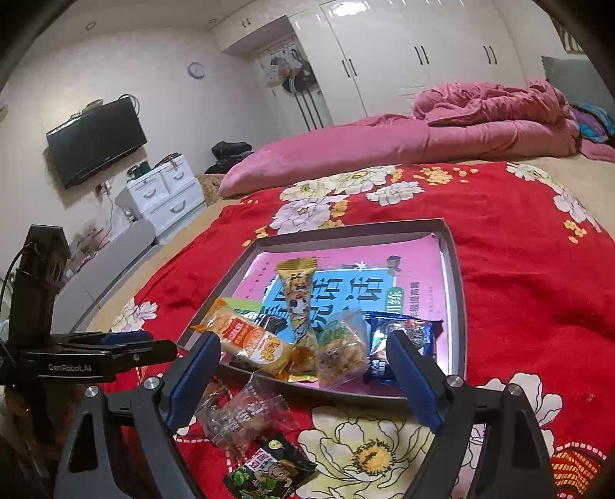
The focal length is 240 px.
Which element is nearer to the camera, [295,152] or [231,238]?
[231,238]

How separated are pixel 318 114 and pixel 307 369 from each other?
3460 mm

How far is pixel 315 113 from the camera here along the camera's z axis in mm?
2817

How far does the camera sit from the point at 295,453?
0.445ft

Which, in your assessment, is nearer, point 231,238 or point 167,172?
point 231,238

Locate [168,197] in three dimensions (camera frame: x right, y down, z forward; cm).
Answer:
(-94.7, -49.8, 139.0)

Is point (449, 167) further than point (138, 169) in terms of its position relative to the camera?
No

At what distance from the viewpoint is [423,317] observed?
0.667ft

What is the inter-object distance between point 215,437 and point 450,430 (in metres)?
0.19

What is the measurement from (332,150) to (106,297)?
134.1 cm

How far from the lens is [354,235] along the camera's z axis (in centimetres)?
33.1

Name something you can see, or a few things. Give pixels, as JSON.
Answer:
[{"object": "clear crinkled packet", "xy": [240, 415]}, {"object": "wall television", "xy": [96, 142]}, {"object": "dark blue packet", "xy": [380, 349]}]

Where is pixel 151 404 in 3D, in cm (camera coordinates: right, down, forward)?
(-5.2, 4.6, 5.7)

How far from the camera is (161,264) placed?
0.60 metres

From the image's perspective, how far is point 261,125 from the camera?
8.945 ft

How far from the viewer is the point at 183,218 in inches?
59.63

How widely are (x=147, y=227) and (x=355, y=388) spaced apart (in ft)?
4.90

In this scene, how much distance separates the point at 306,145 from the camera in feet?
2.28
